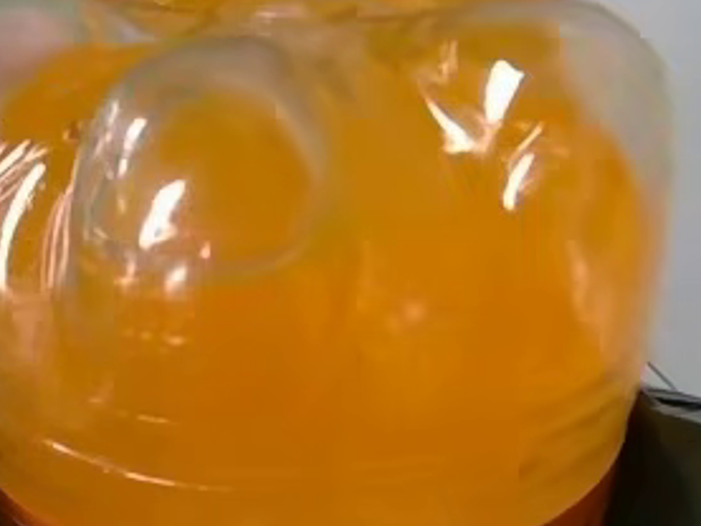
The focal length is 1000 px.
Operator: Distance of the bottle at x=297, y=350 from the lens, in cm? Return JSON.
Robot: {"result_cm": 6}
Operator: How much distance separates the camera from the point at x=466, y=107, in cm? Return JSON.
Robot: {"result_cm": 7}
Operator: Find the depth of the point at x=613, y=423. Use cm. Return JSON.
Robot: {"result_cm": 8}
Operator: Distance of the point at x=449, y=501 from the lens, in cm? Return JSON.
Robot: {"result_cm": 7}
